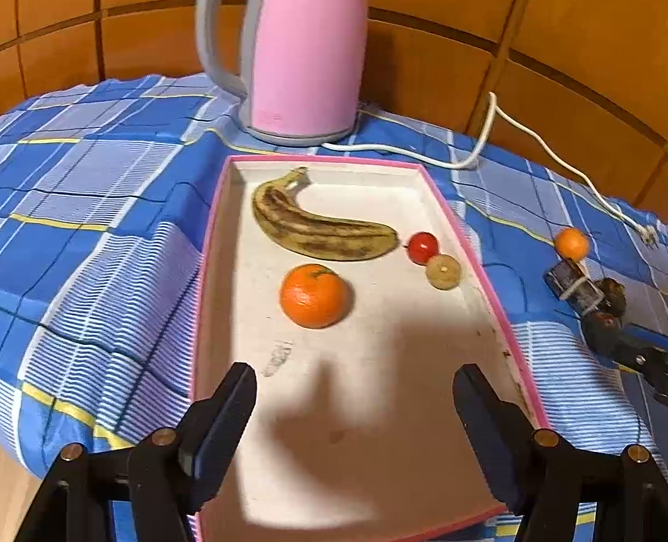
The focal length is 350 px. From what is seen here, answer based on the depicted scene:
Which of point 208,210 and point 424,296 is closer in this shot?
point 424,296

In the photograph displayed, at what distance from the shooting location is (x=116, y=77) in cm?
53.1

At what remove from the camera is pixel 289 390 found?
184 mm

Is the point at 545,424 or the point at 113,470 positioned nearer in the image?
the point at 113,470

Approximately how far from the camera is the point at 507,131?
0.471m

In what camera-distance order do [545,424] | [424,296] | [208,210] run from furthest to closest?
[208,210] → [424,296] → [545,424]

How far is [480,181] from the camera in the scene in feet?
1.251

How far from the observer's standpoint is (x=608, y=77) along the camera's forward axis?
34.6cm

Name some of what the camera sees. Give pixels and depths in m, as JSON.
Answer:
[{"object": "tomato", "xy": [422, 247], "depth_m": 0.251}, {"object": "tray", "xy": [222, 244], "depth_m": 0.240}, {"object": "small brown fruit", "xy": [443, 272], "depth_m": 0.236}]

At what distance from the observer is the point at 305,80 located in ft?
1.027

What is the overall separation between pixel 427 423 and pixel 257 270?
0.496 feet

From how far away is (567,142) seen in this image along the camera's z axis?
45.1cm

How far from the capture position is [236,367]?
0.106m

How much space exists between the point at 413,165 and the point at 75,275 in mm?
315

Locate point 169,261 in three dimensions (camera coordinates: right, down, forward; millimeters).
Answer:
(-110, -7, 211)

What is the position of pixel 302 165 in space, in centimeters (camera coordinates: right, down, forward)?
(-3.0, -9.7, 30.7)

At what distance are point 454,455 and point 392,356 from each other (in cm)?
7.2
